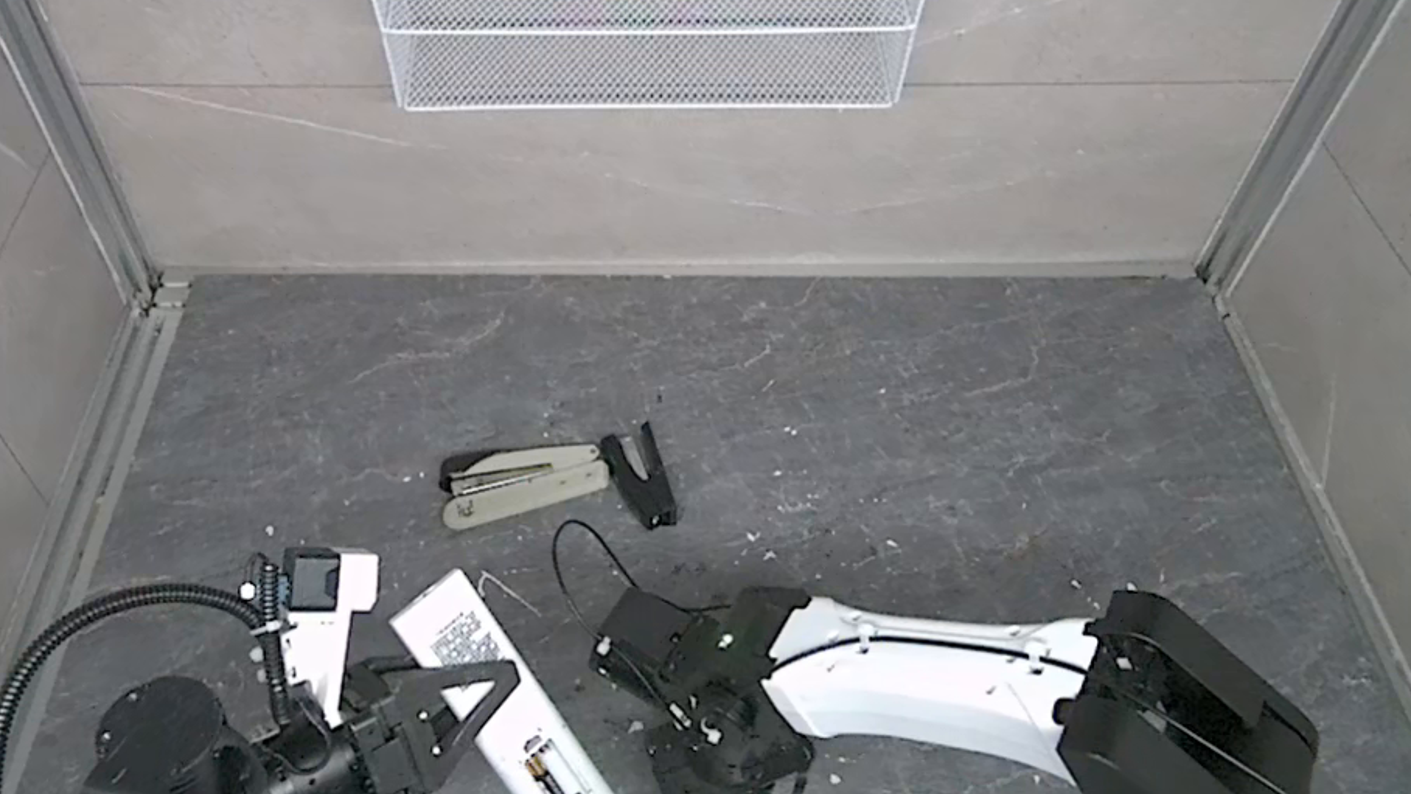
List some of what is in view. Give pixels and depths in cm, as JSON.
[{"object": "grey black stapler", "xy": [485, 484], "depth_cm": 103.0}, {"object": "white wire mesh basket", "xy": [468, 20], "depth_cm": 89.8}]
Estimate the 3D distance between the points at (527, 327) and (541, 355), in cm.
4.7
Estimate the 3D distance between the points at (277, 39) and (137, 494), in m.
0.442
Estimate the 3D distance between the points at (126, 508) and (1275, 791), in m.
0.933
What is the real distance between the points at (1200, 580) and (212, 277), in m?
1.023
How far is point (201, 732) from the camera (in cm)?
52.6
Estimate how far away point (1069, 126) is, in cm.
111.6
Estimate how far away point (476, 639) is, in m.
0.647
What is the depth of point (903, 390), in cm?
113.3
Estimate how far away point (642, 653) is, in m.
0.715
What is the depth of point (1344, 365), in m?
1.088
